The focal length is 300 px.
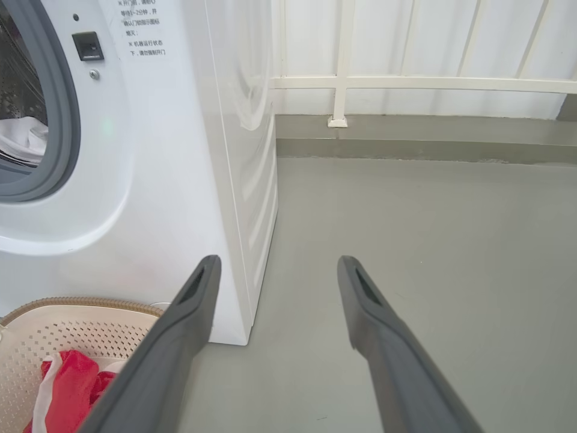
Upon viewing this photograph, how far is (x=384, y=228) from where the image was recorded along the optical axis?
748mm

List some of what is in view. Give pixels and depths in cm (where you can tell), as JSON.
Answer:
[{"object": "white railing", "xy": [455, 84], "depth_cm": 99.4}, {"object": "basket", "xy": [65, 304], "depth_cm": 41.9}, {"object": "grey ring", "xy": [60, 150]}]

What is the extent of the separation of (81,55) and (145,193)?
0.132 metres

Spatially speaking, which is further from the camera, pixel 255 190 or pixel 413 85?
pixel 413 85

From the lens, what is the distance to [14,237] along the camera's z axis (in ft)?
1.254

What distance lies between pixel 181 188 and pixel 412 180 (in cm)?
79.1

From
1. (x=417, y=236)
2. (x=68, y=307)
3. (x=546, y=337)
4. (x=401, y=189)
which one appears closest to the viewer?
(x=68, y=307)

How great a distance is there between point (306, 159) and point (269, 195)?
0.458 metres

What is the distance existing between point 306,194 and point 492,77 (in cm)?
77.6

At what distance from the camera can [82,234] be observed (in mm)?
362

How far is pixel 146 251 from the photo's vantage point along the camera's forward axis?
1.154 feet

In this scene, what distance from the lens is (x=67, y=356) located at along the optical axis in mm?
439

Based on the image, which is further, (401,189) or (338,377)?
(401,189)

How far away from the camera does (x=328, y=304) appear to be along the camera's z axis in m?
0.571

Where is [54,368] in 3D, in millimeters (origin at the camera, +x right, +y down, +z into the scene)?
(-368, 240, 429)

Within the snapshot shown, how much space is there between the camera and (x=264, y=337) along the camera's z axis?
0.518 metres

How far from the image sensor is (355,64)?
1024 mm

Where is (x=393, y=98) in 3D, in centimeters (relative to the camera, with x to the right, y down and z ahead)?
(39.9, -44.8, 115.0)
